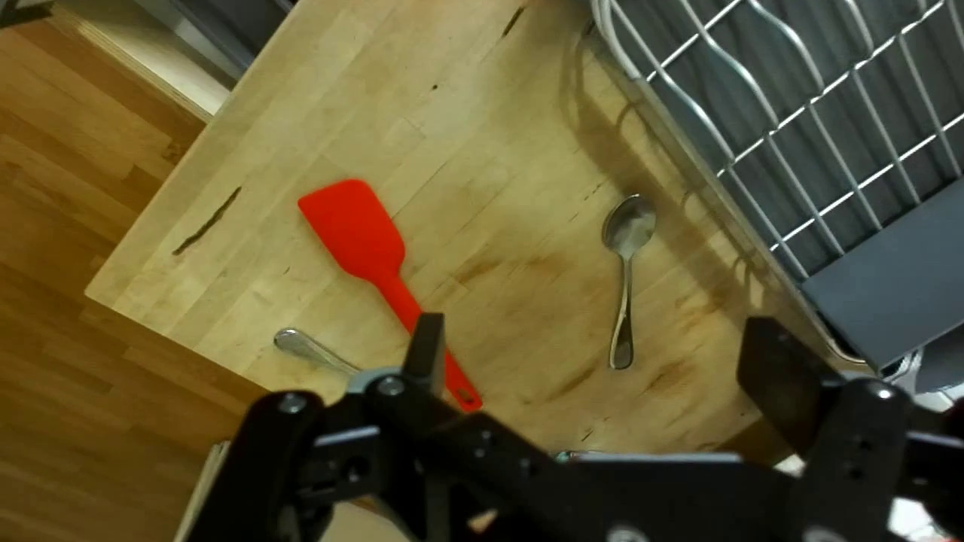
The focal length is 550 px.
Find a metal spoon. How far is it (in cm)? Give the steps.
Position in the image: (296, 343)
Edges: (275, 334), (353, 364)
Size in the image = sqrt((353 - 275)**2 + (364 - 334)**2) = 84 px
True size ~ 7.3 cm
Depth = focal length * true size / size in the image = 550 * 7.3 / 84 = 47.8 cm
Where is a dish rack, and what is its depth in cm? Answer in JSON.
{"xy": [808, 87], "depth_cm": 35.5}
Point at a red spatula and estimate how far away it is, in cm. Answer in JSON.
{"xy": [343, 209], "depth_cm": 41.8}
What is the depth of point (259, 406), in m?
0.106
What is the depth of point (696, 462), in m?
0.095
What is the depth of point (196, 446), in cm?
178.0
